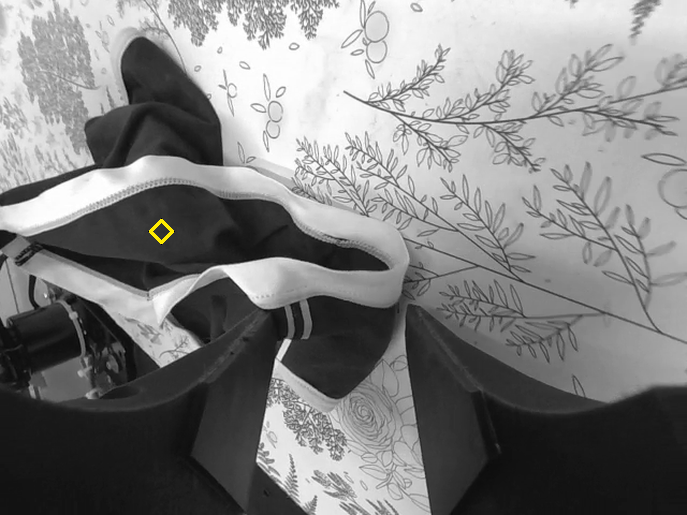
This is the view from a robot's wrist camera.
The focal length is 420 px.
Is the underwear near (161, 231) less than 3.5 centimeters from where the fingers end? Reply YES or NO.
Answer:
NO.
